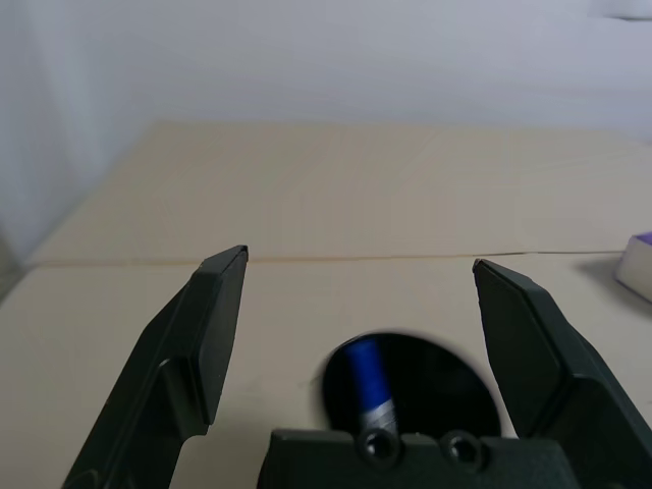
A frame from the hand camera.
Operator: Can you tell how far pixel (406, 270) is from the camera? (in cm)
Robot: It's 41 centimeters away.
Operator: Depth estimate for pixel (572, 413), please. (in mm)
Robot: It's 79 millimeters away.
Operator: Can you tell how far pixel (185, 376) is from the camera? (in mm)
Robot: 83 millimeters or so.
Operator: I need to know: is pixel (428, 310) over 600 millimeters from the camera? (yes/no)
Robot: no
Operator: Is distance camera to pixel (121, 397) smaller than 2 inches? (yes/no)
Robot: no
